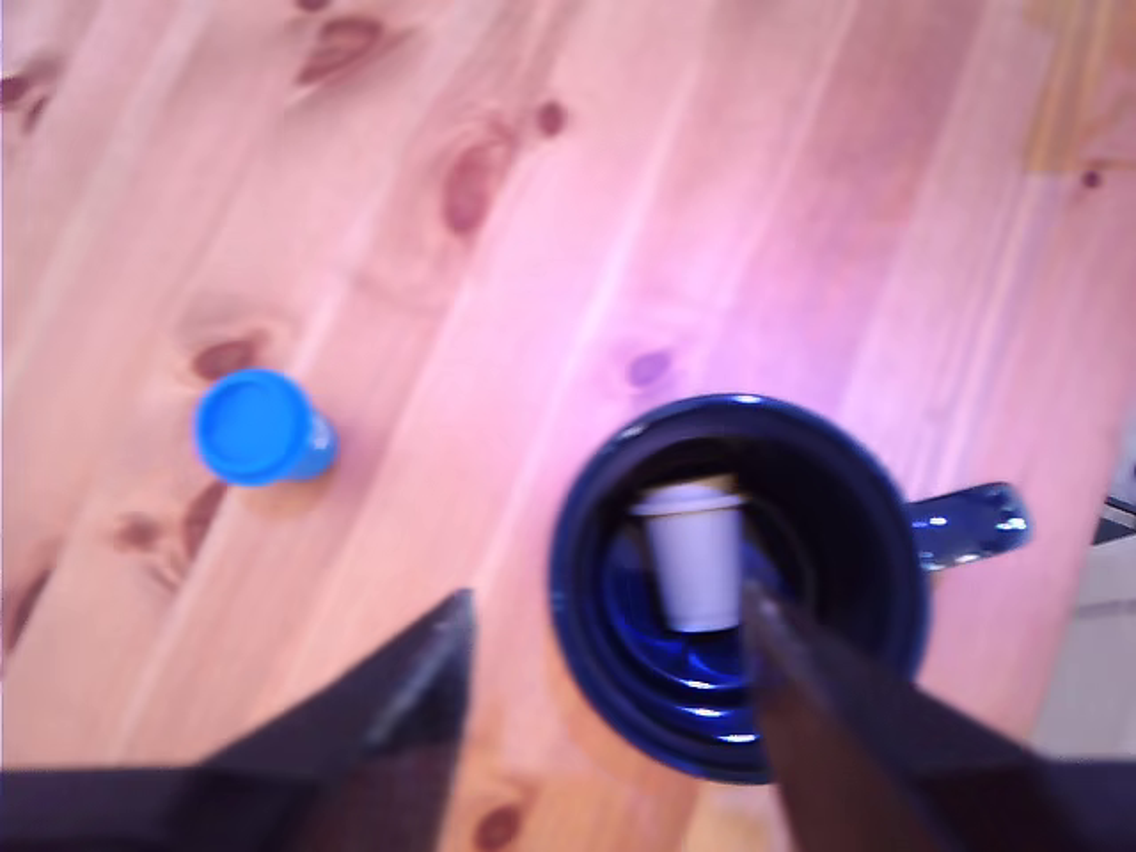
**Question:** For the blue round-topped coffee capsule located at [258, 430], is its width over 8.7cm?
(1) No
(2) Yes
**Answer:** (1)

